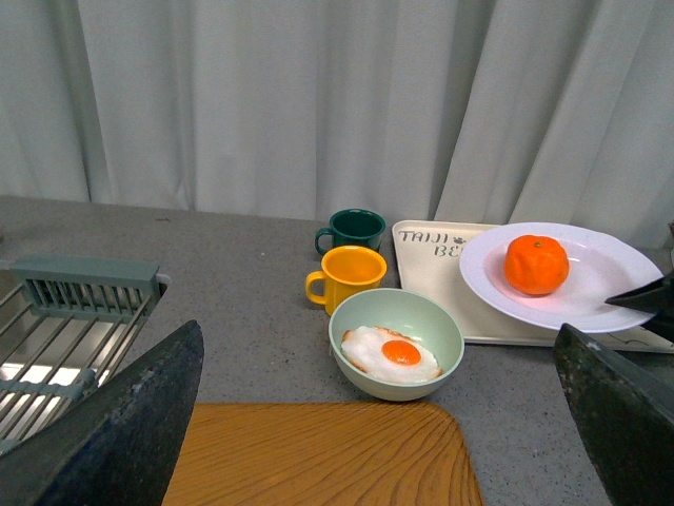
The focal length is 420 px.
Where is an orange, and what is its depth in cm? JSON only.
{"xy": [535, 264], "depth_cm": 50.7}
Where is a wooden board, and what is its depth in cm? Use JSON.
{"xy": [315, 453], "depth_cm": 35.2}
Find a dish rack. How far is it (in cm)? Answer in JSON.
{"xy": [75, 316], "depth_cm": 58.5}
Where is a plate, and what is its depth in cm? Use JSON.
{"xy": [600, 270], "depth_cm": 55.1}
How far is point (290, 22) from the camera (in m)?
0.55
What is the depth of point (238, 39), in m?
0.57
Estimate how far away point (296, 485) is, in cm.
32.9
